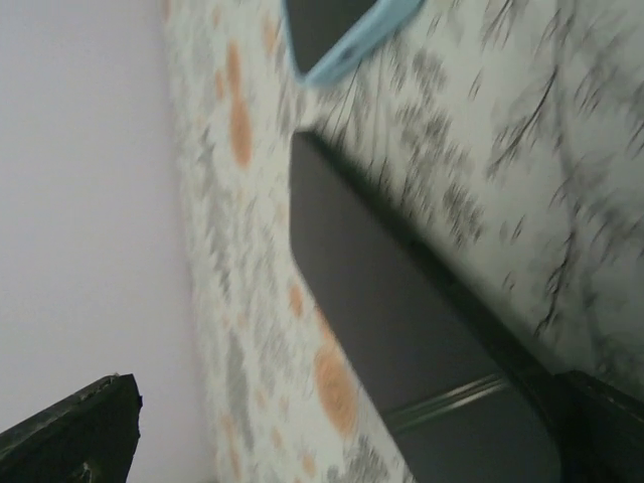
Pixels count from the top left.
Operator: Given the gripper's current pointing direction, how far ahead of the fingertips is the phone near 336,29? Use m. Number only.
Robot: 0.083
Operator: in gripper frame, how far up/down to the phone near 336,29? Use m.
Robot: 0.074 up
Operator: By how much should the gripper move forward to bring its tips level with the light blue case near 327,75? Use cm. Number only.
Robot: 9.6
